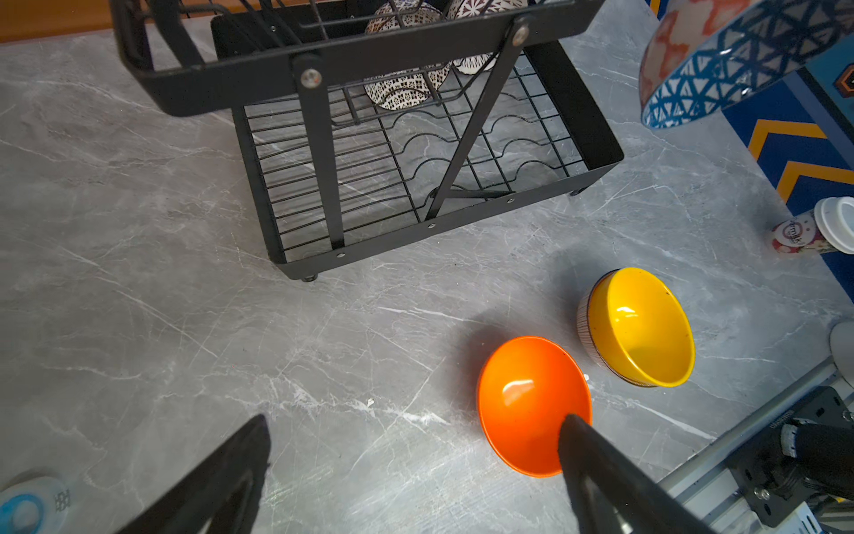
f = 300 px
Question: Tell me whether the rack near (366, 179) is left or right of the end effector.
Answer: Left.

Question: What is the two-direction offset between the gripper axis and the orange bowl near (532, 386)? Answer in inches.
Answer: 4.7 inches right; 6.4 inches down.

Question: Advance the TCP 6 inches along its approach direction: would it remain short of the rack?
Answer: Yes.

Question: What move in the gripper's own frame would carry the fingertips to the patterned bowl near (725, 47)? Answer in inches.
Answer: 8.2 inches right; 4.6 inches up; 7.0 inches forward.

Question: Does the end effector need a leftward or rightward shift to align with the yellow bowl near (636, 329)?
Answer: Right.

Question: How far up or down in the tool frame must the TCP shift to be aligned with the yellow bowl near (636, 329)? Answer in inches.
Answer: 5.1 inches down.

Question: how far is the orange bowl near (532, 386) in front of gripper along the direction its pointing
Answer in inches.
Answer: Roughly 6.4 inches.

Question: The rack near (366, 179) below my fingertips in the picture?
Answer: No.

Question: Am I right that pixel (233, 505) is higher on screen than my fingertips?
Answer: No.

